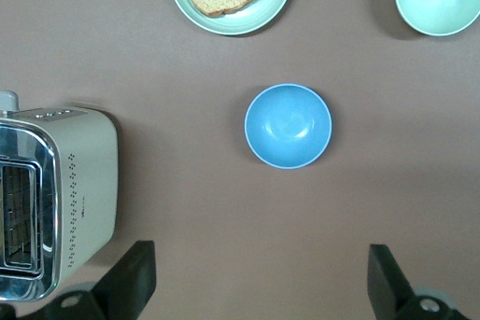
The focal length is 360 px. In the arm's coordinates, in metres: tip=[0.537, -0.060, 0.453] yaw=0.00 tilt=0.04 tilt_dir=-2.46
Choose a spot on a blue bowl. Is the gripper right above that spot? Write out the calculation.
Blue bowl: pixel (287, 118)
Spot straight below the gripper: (288, 133)
Error right in the picture ≈ -0.002 m
Error up in the picture ≈ 0.024 m
Picture right, in the arm's axes = (cos(yaw), sin(yaw)) = (cos(0.00), sin(0.00)) = (1.000, 0.000)
Picture up, in the arm's axes = (-sin(yaw), cos(yaw)) = (0.000, 1.000)
Move = error right · picture right + error up · picture up = -0.002 · (1.000, 0.000) + 0.024 · (0.000, 1.000) = (-0.002, 0.024) m
Target = tip + move = (0.537, -0.060) + (-0.002, 0.024) = (0.535, -0.036) m
Distance to move = √((-0.002)² + 0.024²) = 0.024 m
Lined up (within 0.02 m)? 0.024 ≥ 0.02, so no
